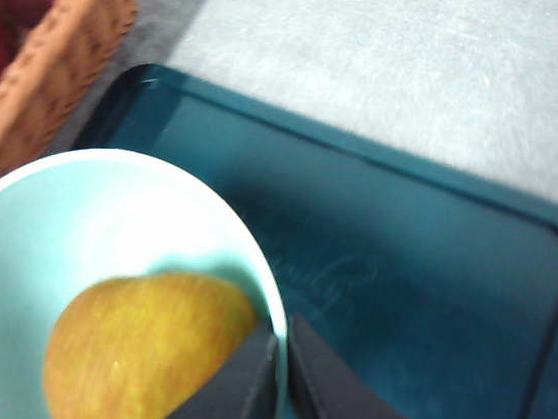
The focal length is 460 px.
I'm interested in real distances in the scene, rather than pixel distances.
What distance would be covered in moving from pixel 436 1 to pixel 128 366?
0.823 feet

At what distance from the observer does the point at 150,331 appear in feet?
0.366

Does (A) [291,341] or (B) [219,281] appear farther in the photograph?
(B) [219,281]

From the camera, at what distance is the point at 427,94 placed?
0.801 ft

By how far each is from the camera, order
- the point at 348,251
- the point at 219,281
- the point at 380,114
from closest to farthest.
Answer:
the point at 219,281
the point at 348,251
the point at 380,114

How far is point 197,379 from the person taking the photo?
108 mm

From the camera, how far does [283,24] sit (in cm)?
27.3

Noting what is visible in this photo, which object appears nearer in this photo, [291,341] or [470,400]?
[291,341]

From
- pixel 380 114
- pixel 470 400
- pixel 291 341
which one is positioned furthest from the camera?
pixel 380 114

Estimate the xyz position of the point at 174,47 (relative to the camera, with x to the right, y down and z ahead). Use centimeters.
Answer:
(-6.3, -9.7, 27.9)

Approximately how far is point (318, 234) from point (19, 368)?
0.134m

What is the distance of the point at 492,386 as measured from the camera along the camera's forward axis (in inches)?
7.55

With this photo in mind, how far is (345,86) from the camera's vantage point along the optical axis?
25.3 cm

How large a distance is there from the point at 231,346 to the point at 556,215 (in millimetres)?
166

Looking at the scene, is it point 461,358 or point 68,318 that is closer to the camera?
point 68,318

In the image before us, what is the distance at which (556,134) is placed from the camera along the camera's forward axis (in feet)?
0.743

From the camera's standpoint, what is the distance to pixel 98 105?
0.877 ft

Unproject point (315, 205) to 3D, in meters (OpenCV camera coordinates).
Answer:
(0.018, -0.002, 0.230)

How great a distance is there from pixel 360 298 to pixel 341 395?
134 mm

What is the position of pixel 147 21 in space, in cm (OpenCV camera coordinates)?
(-8.2, -11.6, 28.9)

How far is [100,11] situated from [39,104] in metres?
0.058

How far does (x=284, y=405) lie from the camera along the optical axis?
0.105 metres

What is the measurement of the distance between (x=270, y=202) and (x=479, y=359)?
119 mm
